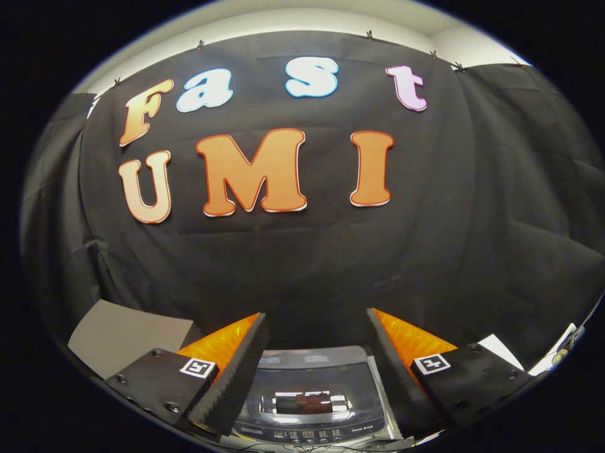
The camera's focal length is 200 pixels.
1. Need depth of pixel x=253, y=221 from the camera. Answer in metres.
0.680
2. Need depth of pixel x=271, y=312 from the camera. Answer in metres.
0.802
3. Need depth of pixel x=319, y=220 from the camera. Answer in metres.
0.702
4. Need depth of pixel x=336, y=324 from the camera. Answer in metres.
0.862
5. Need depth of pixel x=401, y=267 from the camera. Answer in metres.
0.796
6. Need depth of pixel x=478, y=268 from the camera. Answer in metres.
0.757
